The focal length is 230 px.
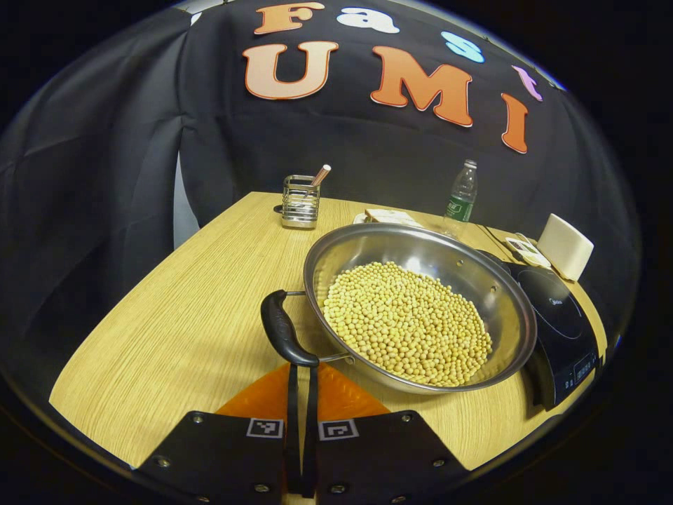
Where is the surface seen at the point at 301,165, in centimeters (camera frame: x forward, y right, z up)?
(69.4, -10.7, 33.1)

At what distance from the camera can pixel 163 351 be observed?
6.03 inches

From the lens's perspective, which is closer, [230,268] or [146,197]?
[230,268]

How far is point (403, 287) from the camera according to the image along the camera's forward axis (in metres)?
0.296

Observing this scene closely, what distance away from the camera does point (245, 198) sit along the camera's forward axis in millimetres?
564

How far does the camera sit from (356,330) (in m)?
0.223

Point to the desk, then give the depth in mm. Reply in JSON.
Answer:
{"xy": [173, 337], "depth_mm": 173}

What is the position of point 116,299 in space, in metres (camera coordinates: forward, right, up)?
(0.443, -0.700, -0.176)

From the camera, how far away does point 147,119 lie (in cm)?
38.0

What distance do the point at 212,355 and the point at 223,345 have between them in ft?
0.057

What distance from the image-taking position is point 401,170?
2.184 ft

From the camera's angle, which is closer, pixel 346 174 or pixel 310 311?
pixel 310 311

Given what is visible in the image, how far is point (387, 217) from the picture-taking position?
470 millimetres

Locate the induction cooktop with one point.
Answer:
(559,319)

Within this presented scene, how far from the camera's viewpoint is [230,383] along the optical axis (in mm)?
149

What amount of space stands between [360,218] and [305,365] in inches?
17.40

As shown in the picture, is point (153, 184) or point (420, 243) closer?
point (420, 243)

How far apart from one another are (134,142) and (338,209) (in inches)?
26.23

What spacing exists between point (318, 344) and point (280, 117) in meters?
0.729

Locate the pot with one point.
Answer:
(502,308)
